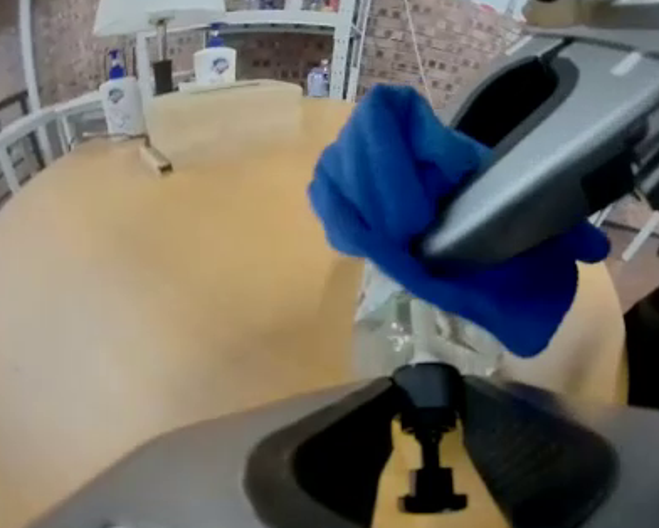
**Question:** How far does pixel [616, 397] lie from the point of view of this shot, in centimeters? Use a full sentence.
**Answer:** Along the camera's viewing axis, pixel [616, 397] is 9.0 cm out.

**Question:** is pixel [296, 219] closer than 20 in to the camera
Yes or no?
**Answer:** Yes.

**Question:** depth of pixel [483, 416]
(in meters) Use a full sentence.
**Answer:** Pixel [483, 416] lies at roughly 0.057 m from the camera.

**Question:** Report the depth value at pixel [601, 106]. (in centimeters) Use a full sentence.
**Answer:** Looking through the camera, pixel [601, 106] is about 4.0 cm away.

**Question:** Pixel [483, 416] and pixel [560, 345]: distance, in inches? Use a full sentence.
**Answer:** The actual distance between pixel [483, 416] and pixel [560, 345] is close to 5.6 in.

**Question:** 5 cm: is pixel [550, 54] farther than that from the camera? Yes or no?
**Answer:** Yes.

